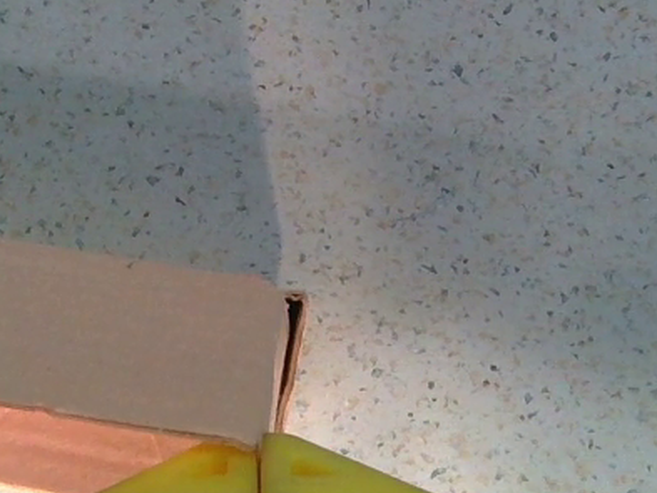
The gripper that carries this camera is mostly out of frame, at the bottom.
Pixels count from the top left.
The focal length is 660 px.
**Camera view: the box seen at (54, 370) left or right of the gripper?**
Relative to the gripper, the box is on the left.

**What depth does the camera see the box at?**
From the viewpoint of this photo, the box is 9.7 cm away.

